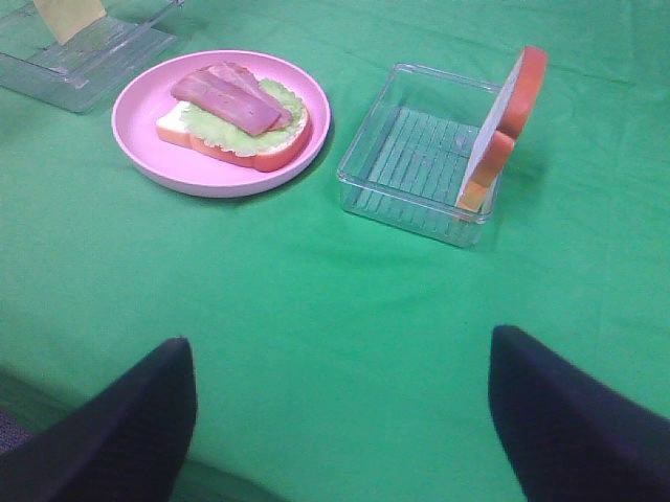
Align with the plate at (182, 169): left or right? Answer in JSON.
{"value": "left"}

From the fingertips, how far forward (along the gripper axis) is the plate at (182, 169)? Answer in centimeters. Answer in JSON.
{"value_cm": 37.9}

